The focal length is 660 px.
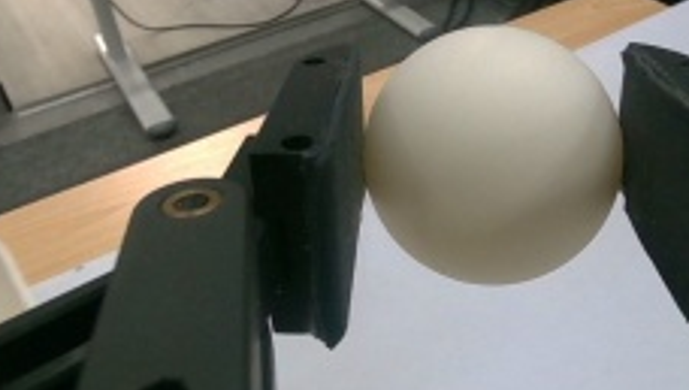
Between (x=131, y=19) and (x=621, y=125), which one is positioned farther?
(x=131, y=19)

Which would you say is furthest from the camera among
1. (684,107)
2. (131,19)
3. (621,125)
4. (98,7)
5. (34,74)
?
(131,19)

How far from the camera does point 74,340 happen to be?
0.269 ft

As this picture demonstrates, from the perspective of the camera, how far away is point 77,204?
486mm

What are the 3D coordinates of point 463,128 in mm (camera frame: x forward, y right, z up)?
(103, 19, 11)

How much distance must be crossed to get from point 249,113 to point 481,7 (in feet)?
2.886

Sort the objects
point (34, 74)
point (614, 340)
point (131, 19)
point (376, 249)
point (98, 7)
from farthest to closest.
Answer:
point (131, 19)
point (34, 74)
point (98, 7)
point (376, 249)
point (614, 340)

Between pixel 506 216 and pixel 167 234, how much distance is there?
0.051 meters

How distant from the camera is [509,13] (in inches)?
79.69

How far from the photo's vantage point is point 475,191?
0.332ft

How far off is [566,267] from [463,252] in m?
0.297

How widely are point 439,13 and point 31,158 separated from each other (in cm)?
123.4

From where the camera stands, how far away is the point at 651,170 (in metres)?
0.095

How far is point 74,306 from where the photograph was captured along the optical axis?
8.2cm

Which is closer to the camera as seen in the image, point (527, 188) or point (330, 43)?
point (527, 188)

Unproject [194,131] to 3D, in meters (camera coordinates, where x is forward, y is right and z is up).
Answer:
(1.704, -0.363, 0.161)

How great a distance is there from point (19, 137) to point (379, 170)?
1.811 m

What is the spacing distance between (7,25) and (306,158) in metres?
2.425

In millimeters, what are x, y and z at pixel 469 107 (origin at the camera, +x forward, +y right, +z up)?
(104, 20, 14)

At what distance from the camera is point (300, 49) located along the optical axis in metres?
1.987

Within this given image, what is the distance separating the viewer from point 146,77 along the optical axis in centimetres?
180.5

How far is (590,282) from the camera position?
369 mm

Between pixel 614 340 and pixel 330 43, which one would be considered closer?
pixel 614 340
